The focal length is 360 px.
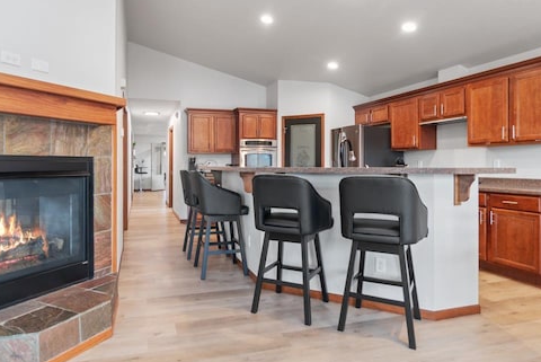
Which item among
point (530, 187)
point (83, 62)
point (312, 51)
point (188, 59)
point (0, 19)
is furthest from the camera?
point (188, 59)

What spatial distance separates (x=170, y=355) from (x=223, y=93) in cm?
526

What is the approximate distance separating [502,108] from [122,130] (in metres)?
4.20

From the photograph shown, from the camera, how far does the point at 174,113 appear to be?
7.58 metres

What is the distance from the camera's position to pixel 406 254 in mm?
2397

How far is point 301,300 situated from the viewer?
2.75m

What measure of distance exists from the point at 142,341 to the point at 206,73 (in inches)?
206

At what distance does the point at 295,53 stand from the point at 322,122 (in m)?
1.44

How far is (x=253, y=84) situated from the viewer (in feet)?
21.9

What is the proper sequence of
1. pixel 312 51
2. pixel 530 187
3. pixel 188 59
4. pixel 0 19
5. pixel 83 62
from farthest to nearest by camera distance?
pixel 188 59
pixel 312 51
pixel 530 187
pixel 83 62
pixel 0 19

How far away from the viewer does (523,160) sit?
3.96 m

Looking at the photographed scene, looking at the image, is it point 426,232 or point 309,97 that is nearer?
point 426,232

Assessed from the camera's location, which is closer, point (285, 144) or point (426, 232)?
point (426, 232)

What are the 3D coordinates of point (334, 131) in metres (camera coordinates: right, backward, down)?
(1.06, -6.12, -0.84)

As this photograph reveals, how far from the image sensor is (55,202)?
2227 millimetres

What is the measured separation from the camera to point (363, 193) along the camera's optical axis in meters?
2.12

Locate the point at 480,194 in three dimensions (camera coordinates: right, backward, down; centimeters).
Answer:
(210, -373, 13)

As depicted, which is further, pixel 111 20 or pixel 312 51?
pixel 312 51

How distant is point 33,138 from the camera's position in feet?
6.67

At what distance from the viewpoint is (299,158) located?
633 cm

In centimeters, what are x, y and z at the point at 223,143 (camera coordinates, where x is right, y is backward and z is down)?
(-85, -630, -66)

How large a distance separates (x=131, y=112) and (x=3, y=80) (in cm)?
668

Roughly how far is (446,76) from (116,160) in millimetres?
4223
